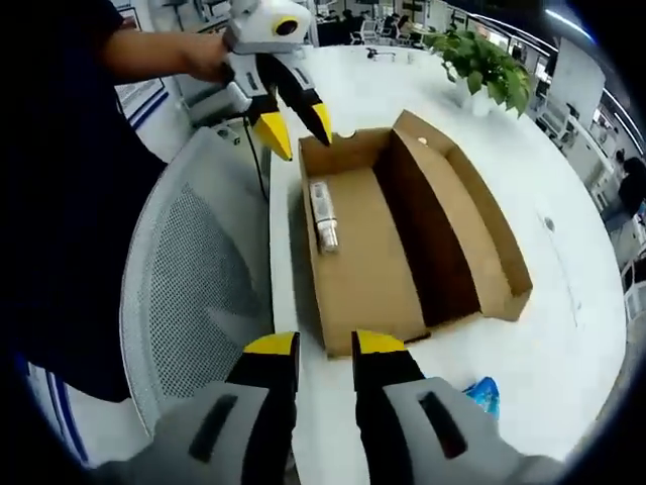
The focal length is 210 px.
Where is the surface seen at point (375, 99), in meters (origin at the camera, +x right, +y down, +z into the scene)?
(0.157, -0.420, 0.528)

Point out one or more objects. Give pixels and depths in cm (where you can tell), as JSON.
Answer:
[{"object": "shoe box", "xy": [404, 237], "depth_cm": 29.8}, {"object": "wipes pack", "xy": [482, 394]}, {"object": "tube", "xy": [323, 215], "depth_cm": 29.3}]

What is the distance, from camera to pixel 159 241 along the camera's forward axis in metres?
0.193

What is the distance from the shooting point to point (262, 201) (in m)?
0.380

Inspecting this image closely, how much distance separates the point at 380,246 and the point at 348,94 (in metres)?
0.533

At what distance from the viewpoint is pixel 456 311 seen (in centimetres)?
19.3

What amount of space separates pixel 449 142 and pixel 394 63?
0.865 m

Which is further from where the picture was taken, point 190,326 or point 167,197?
point 167,197

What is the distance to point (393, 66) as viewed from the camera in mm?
743

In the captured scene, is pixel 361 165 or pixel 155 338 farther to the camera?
pixel 361 165

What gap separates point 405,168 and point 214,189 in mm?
287

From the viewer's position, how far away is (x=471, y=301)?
0.170 m

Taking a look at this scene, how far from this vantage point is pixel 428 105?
0.509 m

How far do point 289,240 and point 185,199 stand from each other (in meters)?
0.164

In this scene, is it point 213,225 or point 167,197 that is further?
point 213,225

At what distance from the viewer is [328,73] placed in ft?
2.283

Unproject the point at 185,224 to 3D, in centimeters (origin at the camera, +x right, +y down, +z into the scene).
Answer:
(-17.9, -1.8, 23.3)

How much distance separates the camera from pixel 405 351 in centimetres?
7.7
